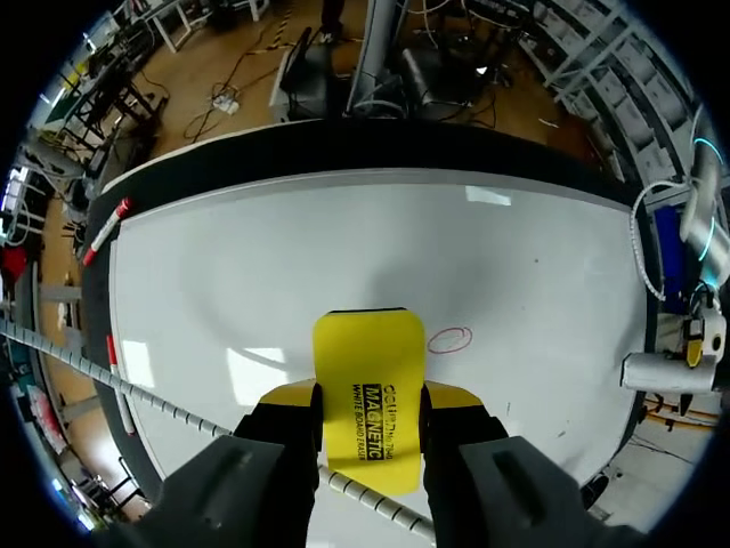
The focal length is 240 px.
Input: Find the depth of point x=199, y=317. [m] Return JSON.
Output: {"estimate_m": 0.174}
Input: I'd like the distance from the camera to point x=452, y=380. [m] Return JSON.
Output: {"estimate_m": 0.190}
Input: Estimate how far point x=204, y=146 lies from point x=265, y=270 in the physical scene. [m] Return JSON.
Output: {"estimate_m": 0.172}
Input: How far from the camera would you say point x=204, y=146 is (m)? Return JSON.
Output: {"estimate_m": 0.190}
